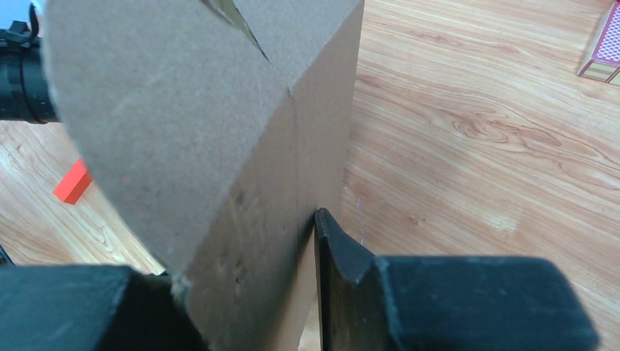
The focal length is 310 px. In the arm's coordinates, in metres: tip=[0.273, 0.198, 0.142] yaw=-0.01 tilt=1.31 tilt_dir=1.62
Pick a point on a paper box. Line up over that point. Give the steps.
Paper box: pixel (599, 69)
Where the gripper would land: (335, 256)
Gap right in the picture ≈ 0.228 m
Gap up in the picture ≈ 0.138 m
Picture right, in the arm's axes = (cos(yaw), sin(yaw)) = (cos(-0.01), sin(-0.01)) = (1.000, -0.010)
Picture up, in the arm's axes = (-sin(yaw), cos(yaw)) = (0.010, 1.000)
Move = gap right × picture right + gap up × picture up = 0.228 × (1.000, -0.010) + 0.138 × (0.010, 1.000) = (0.229, 0.136) m
Goal = tip + move = (0.273, 0.198) + (0.229, 0.136) = (0.502, 0.334) m
Length of the move = √(0.229² + 0.136²) = 0.266 m
Lined up to begin with (within 0.02 m)? 0.266 ≥ 0.02, so no
